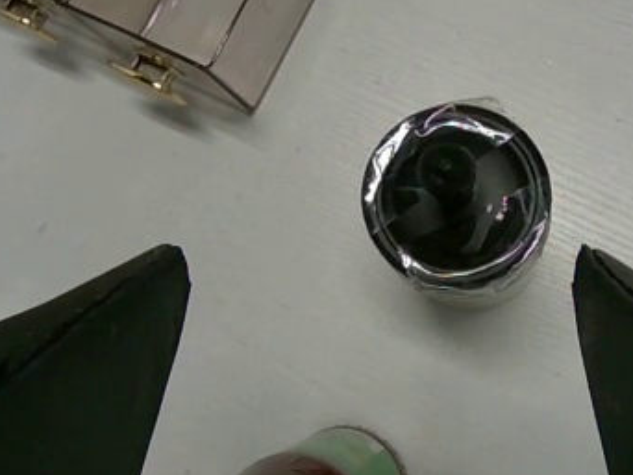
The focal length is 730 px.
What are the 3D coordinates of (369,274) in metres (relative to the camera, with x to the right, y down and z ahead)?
(0.025, 0.017, 0.344)

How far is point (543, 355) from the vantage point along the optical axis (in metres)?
0.32

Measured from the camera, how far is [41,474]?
0.329 feet

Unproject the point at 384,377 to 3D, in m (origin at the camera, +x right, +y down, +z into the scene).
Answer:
(0.032, 0.064, 0.336)

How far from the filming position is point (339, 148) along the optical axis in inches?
14.04

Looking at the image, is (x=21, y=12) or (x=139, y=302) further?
(x=21, y=12)

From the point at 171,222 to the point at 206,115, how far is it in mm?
57

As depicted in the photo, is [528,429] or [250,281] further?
[250,281]

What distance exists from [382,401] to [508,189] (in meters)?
0.15

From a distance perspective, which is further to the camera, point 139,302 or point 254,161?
point 254,161

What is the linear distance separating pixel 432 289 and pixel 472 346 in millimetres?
107

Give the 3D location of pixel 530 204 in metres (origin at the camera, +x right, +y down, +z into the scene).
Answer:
(0.067, -0.010, 0.221)

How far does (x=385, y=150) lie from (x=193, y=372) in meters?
0.17

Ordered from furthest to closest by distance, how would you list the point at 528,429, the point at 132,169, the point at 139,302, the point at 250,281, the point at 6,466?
the point at 132,169
the point at 250,281
the point at 528,429
the point at 139,302
the point at 6,466

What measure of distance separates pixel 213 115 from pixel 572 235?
189mm

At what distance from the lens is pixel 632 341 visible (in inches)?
4.28

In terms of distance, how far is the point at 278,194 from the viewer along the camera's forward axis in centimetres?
36.2

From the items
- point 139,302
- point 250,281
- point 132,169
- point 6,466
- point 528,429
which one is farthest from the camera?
point 132,169

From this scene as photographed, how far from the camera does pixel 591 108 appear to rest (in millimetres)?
327

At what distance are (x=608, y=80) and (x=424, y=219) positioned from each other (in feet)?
0.52

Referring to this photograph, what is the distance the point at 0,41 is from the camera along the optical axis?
417mm

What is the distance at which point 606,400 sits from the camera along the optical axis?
0.12 metres

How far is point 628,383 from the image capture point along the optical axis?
0.362 feet
